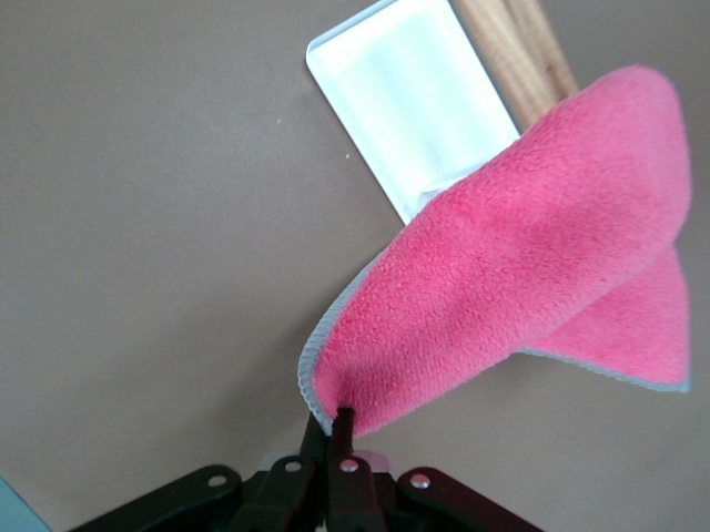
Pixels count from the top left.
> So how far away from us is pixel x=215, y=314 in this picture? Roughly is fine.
Roughly 275 mm from the viewpoint.
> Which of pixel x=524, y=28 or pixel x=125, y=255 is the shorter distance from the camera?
It's pixel x=125, y=255.
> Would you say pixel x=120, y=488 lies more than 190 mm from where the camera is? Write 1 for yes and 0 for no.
1
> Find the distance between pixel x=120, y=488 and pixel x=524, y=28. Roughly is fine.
I'd say 413 mm.
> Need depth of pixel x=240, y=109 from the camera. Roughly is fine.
266 mm, roughly.
